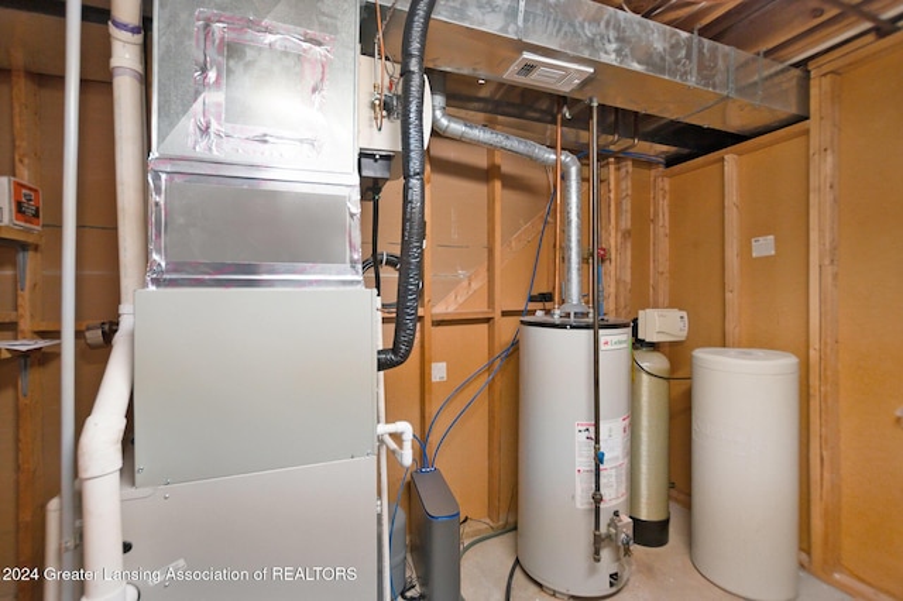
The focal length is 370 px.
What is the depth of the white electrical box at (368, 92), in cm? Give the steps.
Edges: (374, 57), (373, 151)
True size ≈ 30.3 cm
Size in the image = √((374 − 373)² + (151 − 57)²) = 94 px
Depth = focal length × true size ÷ size in the image = 370 × 30.3 ÷ 94 = 119.3 cm
